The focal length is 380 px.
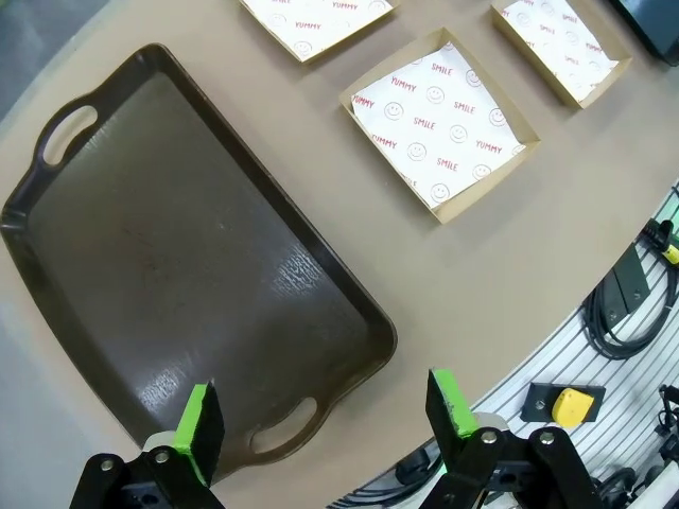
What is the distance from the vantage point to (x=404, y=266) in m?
0.349

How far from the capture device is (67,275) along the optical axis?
35.0 cm

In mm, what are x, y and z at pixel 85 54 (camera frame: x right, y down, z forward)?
(-294, -246, 342)

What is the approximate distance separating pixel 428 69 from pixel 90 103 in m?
0.347

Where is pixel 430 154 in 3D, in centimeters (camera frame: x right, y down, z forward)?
(9.0, -10.0, 34.1)

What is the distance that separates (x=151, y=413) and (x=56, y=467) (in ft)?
0.699

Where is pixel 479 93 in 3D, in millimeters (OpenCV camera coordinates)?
(141, -163, 330)

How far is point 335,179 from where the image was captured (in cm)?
34.5

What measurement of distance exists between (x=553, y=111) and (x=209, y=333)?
0.418m

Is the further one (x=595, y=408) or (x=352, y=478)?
(x=595, y=408)

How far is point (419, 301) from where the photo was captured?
350mm

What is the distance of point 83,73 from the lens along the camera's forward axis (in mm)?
342

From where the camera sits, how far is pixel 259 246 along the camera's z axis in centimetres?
34.6

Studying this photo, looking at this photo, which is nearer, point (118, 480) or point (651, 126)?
point (118, 480)

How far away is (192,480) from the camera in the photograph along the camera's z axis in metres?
0.085

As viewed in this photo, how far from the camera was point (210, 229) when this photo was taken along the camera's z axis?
0.345 m

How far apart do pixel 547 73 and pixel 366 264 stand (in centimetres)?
27.4

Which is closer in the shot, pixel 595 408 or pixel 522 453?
pixel 522 453

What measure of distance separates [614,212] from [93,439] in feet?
2.149

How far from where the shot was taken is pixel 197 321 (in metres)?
0.351

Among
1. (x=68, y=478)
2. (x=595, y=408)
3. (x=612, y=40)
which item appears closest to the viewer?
(x=612, y=40)

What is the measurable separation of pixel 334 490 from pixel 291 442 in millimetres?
92

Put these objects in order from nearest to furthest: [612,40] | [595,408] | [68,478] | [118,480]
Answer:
1. [118,480]
2. [612,40]
3. [68,478]
4. [595,408]
